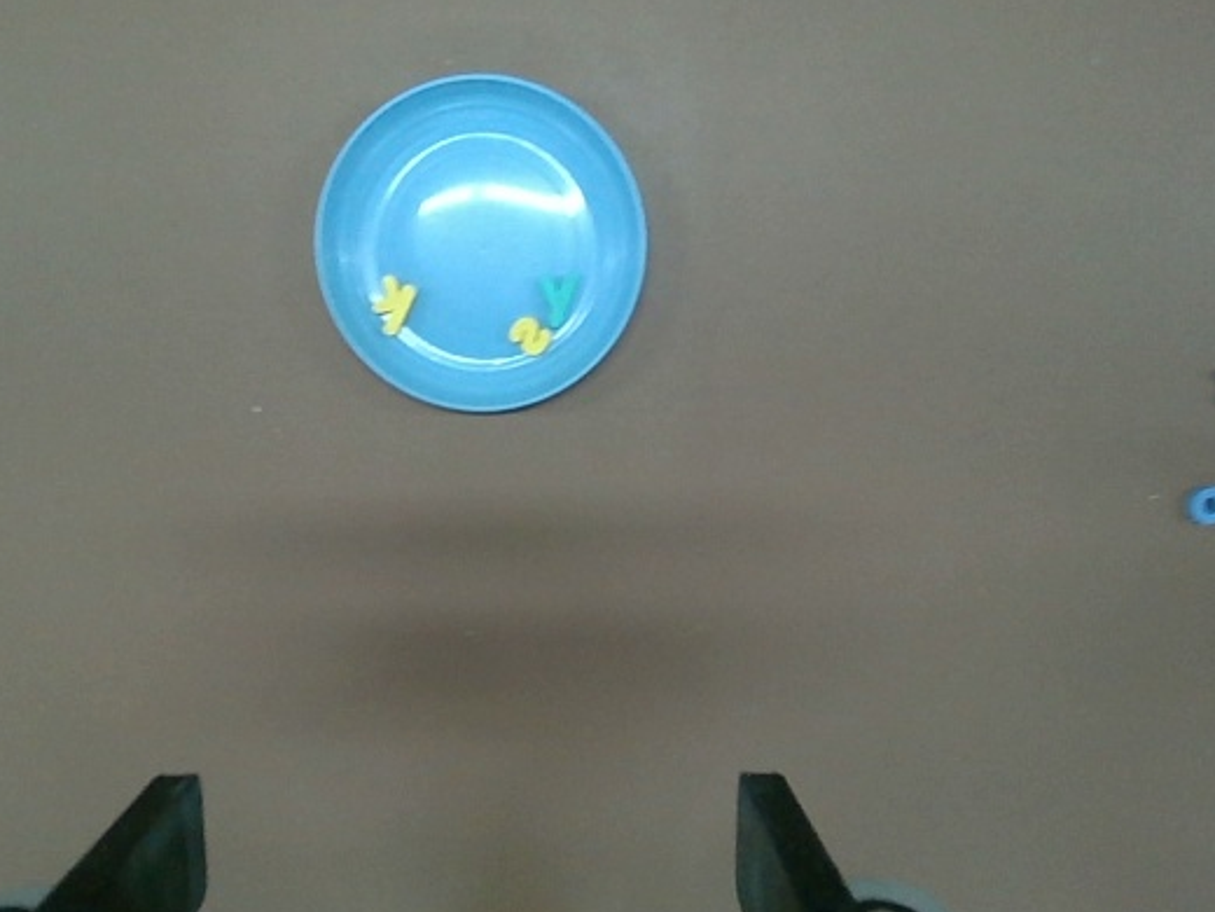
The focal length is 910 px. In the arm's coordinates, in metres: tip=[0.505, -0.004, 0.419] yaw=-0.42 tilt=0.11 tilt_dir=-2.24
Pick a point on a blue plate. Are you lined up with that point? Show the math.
Blue plate: at (480, 218)
Going straight down, the gripper lands at: (531, 420)
Offset right in the picture ≈ -0.029 m
Offset up in the picture ≈ 0.126 m
Picture right, in the arm's axes = (cos(yaw), sin(yaw)) = (cos(-0.42), sin(-0.42)) = (0.913, -0.408)
Picture up, in the arm's axes = (-sin(yaw), cos(yaw)) = (0.408, 0.913)
Move = offset right × picture right + offset up × picture up = -0.029 × (0.913, -0.408) + 0.126 × (0.408, 0.913) = (0.025, 0.127) m
Goal = tip + move = (0.505, -0.004) + (0.025, 0.127) = (0.530, 0.123) m
Distance to move = √(0.025² + 0.127²) = 0.129 m
Lined up (within 0.02 m)? 0.129 ≥ 0.02, so no
